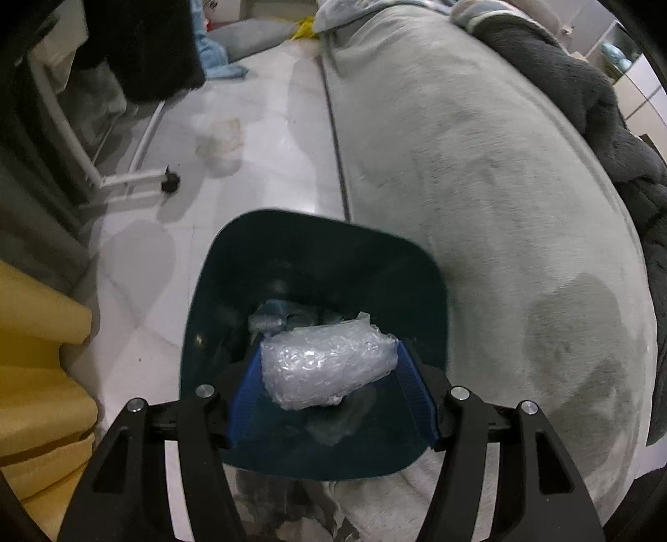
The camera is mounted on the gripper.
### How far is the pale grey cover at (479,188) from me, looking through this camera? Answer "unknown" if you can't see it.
18.2 cm

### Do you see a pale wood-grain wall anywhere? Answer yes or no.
no

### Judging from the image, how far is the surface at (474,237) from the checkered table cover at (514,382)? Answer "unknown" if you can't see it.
unknown

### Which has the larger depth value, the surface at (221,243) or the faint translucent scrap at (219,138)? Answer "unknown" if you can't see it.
the faint translucent scrap at (219,138)

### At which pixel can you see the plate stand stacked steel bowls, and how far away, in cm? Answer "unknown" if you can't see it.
unknown

